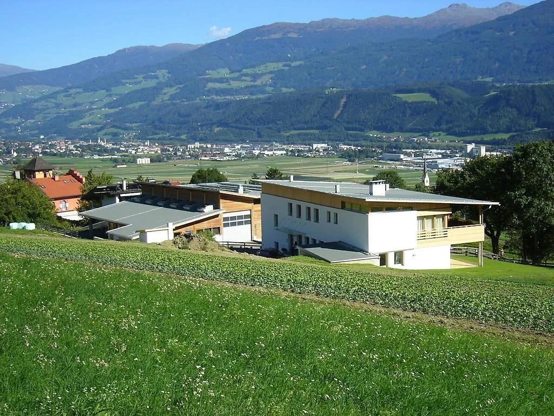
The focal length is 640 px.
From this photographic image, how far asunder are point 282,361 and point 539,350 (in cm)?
659

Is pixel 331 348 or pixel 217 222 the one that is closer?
pixel 331 348

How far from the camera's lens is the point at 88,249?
2794 centimetres

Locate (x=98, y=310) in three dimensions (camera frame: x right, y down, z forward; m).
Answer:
(-3.56, 2.04, 12.80)

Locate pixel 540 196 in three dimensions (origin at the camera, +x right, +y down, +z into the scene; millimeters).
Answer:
(15388, -680, 37531)

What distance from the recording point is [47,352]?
9.91m

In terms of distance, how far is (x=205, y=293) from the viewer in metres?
15.8

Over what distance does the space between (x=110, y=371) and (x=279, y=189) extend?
98.9ft

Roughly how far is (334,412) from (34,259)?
1423cm

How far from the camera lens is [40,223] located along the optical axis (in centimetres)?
5025

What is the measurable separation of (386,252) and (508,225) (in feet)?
42.2

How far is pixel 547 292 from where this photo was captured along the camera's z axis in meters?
21.5

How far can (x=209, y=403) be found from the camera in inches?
344

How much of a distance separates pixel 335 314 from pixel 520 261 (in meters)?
27.3

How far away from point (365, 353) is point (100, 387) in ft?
16.2

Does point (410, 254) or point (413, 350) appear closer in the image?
point (413, 350)

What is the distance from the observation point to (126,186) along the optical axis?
5891cm

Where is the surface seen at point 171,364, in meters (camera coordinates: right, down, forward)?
(-1.64, 2.44, 9.98)

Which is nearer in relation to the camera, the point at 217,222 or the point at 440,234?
the point at 440,234

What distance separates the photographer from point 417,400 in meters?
9.82

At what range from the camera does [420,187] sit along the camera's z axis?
2965 inches

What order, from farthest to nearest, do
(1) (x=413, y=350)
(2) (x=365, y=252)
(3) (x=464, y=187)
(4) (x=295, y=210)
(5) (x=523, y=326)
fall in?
(3) (x=464, y=187) → (4) (x=295, y=210) → (2) (x=365, y=252) → (5) (x=523, y=326) → (1) (x=413, y=350)

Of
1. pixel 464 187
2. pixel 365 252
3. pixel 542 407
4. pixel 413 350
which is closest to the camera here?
pixel 542 407
